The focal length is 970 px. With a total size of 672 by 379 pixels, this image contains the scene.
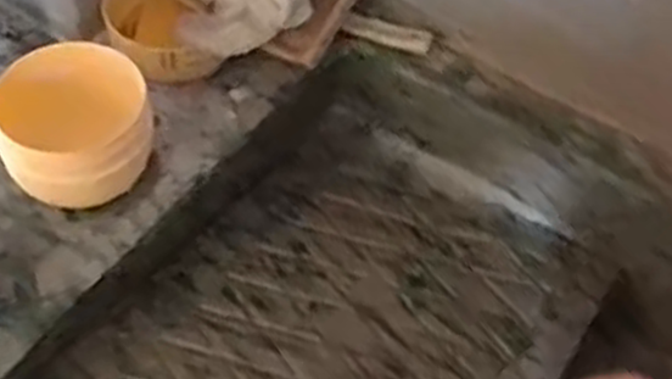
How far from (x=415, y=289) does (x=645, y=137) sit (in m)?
0.227

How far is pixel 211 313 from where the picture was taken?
0.730 metres

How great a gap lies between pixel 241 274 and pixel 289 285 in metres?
0.038

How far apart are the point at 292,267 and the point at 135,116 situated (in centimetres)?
20.8

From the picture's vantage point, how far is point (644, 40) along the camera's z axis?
706 mm

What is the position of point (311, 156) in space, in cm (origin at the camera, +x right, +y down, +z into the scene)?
(-2.4, -3.1, 90.1)

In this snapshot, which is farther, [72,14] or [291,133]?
[291,133]

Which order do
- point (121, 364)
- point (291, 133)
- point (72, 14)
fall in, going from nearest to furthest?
point (121, 364) → point (72, 14) → point (291, 133)

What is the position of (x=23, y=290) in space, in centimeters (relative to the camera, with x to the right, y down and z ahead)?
(-20.4, 6.6, 62.9)

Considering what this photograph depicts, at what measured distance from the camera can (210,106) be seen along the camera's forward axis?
755 mm

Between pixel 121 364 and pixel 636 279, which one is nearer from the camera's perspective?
pixel 121 364

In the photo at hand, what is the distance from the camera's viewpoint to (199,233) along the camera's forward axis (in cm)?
79.3

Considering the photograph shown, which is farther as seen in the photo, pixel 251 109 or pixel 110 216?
pixel 251 109

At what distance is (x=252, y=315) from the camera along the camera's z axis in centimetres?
73.6

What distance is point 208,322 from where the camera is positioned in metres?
0.722

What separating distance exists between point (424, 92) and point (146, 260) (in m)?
0.277

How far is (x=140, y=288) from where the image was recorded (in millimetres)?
739

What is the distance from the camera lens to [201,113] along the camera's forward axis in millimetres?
755

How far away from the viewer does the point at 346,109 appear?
0.885 meters

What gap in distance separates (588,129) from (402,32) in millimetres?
170

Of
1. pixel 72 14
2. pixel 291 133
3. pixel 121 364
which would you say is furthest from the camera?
pixel 291 133

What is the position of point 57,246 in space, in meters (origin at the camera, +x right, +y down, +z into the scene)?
(-0.189, 0.039, 0.655)

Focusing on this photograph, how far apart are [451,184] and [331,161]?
0.112 metres
